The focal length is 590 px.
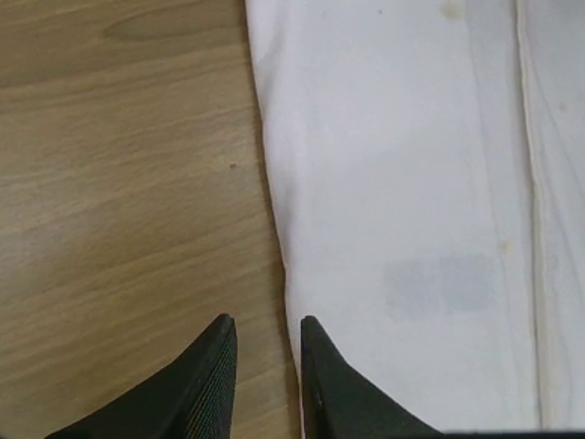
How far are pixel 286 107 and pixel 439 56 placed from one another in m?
0.085

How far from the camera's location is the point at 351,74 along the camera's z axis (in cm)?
27.5

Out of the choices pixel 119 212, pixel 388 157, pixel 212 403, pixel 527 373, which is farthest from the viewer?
pixel 527 373

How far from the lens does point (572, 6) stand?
0.318 metres

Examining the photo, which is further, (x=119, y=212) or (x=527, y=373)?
(x=527, y=373)

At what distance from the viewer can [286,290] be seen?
0.263 m

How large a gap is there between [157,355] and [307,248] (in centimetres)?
8.1

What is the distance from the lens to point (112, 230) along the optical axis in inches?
9.75

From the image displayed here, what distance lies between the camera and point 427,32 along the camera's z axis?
11.36 inches

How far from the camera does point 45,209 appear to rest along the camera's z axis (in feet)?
0.788

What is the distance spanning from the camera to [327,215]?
268mm

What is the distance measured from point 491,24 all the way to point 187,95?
0.522 feet

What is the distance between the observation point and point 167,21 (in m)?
0.258

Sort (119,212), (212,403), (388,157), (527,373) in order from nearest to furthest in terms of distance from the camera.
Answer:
(212,403)
(119,212)
(388,157)
(527,373)

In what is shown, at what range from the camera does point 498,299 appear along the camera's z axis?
29.9cm

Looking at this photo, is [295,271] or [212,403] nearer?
[212,403]

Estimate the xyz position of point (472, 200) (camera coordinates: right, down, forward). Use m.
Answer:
(0.090, -0.009, 0.295)

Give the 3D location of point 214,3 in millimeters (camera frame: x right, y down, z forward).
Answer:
(-35, -95, 264)

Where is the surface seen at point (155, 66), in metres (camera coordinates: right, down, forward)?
(-0.059, -0.065, 0.256)

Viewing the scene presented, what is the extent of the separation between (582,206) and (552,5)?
0.107 m

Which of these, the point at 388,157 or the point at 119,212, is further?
the point at 388,157

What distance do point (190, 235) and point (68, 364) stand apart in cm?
7.4

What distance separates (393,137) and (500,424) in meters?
0.157
